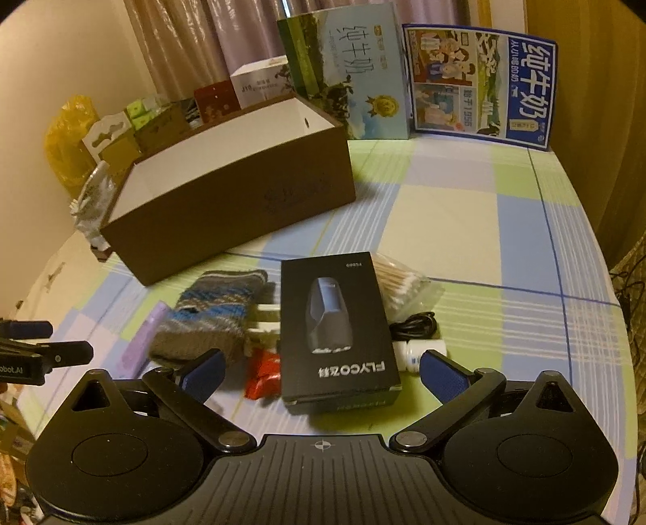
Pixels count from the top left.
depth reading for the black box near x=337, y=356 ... 20 cm
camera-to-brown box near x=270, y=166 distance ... 34 cm
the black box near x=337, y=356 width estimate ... 8 cm
